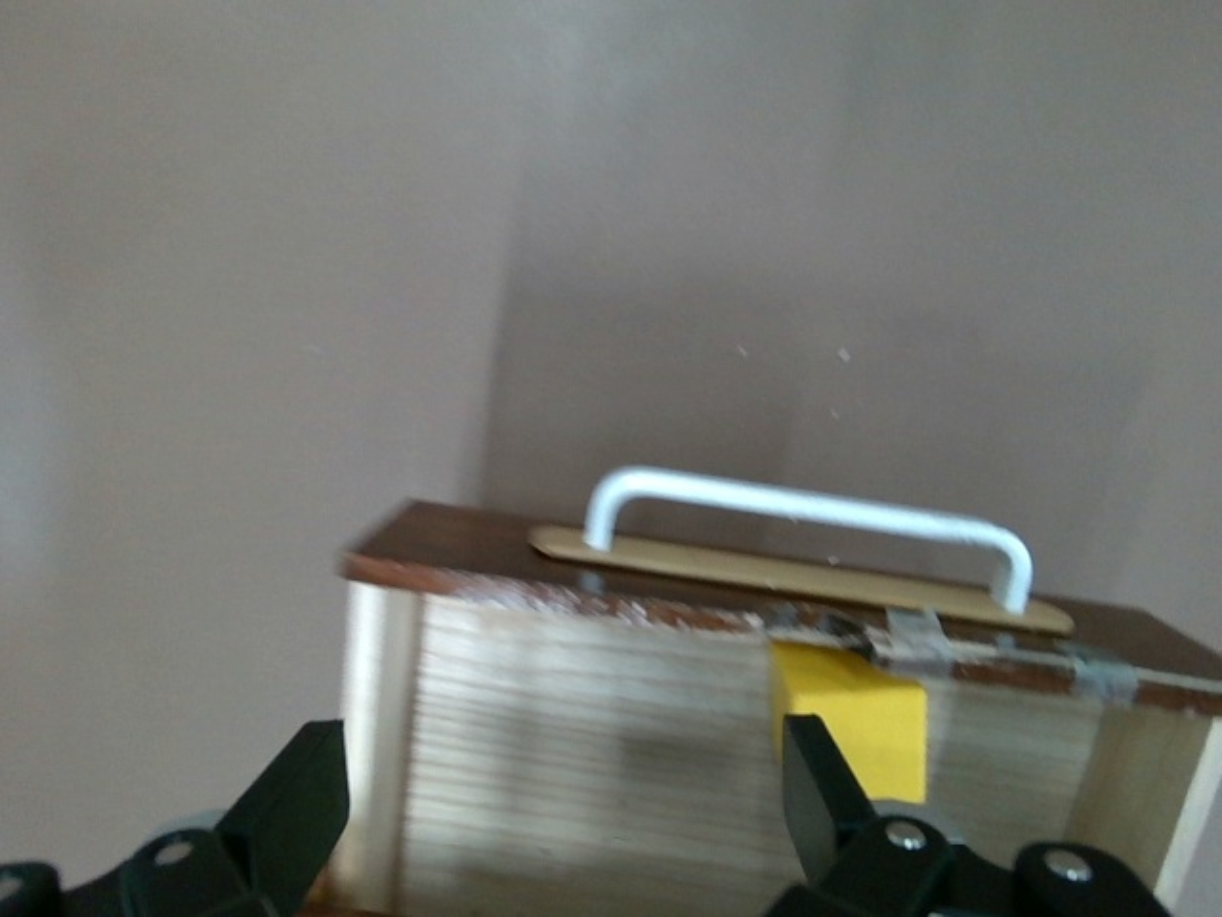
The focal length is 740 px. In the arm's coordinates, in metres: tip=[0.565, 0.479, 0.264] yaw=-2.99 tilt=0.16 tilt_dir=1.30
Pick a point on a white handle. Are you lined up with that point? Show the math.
White handle: at (634, 482)
Where the gripper would land: (598, 569)
Gap right in the image ~ 0.012 m
Gap up in the image ~ 0.024 m
Image right, in the arm's axes = (cos(yaw), sin(yaw)) = (cos(-2.99), sin(-2.99)) = (-0.989, -0.151)
Image up, in the arm's axes = (-sin(yaw), cos(yaw)) = (0.151, -0.989)
Move = gap right * image right + gap up * image up = 0.012 * (-0.989, -0.151) + 0.024 * (0.151, -0.989) = (-0.008, -0.026) m
New position = tip + move = (0.565, 0.479) + (-0.008, -0.026) = (0.557, 0.453) m
Distance to move = sqrt((-0.008)**2 + (-0.026)**2) = 0.027 m
Lined up (within 0.02 m)? 0.027 >= 0.02, so no
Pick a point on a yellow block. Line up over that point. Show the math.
Yellow block: at (871, 711)
Where the gripper would land: (598, 569)
Gap right in the image ~ 0.095 m
Gap up in the image ~ -0.052 m
Image right, in the arm's axes = (cos(yaw), sin(yaw)) = (cos(-2.99), sin(-2.99)) = (-0.989, -0.151)
Image up, in the arm's axes = (-sin(yaw), cos(yaw)) = (0.151, -0.989)
Move = gap right * image right + gap up * image up = 0.095 * (-0.989, -0.151) + (-0.052) * (0.151, -0.989) = (-0.102, 0.037) m
New position = tip + move = (0.565, 0.479) + (-0.102, 0.037) = (0.463, 0.516) m
Distance to move = sqrt((-0.102)**2 + 0.037**2) = 0.109 m
Lined up before the move (within 0.02 m)? 0.109 >= 0.02, so no
